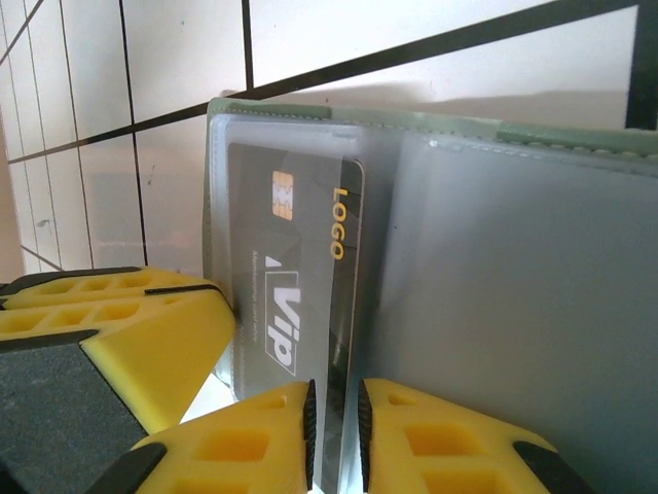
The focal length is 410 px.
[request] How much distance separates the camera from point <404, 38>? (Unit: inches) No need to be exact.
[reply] 3 inches
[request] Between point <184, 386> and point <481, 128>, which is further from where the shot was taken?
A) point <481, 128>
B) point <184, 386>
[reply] B
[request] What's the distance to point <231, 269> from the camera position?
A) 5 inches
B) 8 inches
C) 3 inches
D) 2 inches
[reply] A
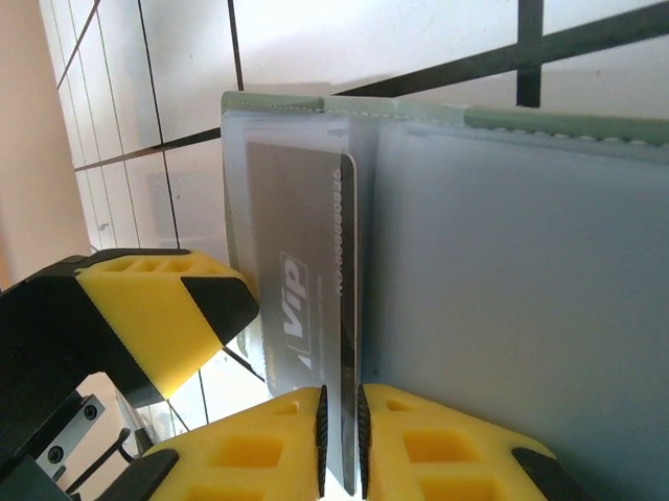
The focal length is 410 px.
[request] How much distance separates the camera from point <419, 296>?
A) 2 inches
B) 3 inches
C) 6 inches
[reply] B
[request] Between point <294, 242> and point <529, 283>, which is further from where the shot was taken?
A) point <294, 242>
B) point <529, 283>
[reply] A
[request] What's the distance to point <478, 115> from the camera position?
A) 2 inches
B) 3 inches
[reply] B
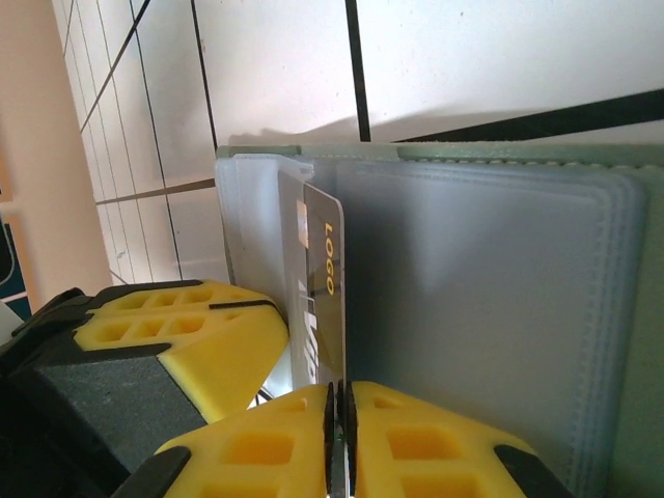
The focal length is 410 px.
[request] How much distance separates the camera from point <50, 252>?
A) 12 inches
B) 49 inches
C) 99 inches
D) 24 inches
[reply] D
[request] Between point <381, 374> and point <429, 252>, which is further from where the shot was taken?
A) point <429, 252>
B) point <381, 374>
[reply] B
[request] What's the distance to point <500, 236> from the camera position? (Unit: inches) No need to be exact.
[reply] 3 inches
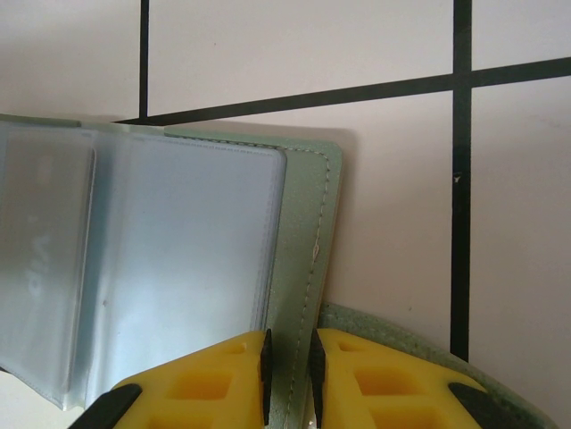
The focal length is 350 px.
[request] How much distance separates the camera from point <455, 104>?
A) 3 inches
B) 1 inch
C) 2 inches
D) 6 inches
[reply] A
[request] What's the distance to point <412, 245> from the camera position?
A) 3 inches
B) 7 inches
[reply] A
